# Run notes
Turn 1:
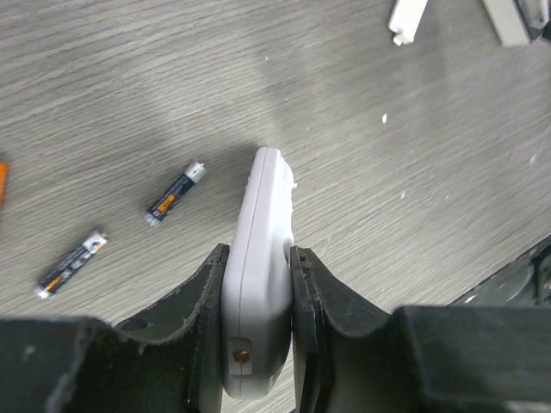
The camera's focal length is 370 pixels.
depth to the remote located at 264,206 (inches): 5.4
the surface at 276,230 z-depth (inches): 5.1
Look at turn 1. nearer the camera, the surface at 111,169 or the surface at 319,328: surface at 319,328
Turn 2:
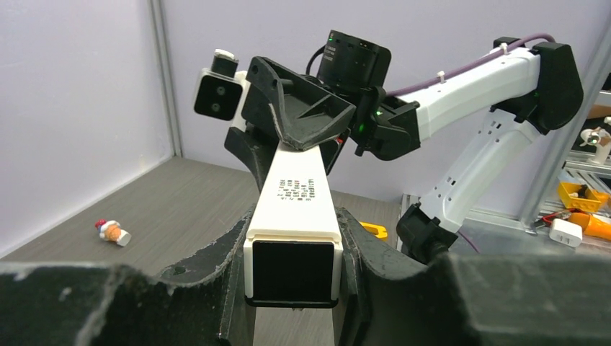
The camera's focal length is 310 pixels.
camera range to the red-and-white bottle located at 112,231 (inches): 24.2
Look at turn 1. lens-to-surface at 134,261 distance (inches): 8.1
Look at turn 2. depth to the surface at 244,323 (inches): 3.7
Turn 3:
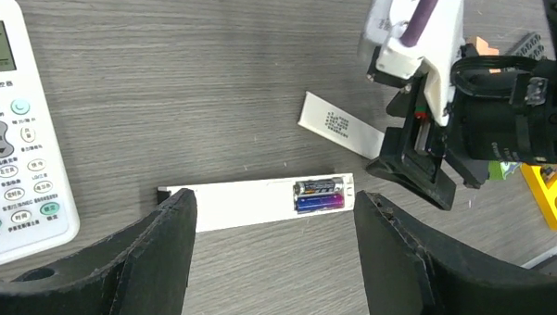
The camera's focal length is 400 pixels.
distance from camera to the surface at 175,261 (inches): 4.6
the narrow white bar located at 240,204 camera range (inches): 10.4
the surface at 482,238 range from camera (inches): 17.8
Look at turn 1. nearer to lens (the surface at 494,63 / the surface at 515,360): surface at 515,360
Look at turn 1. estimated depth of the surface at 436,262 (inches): 12.7
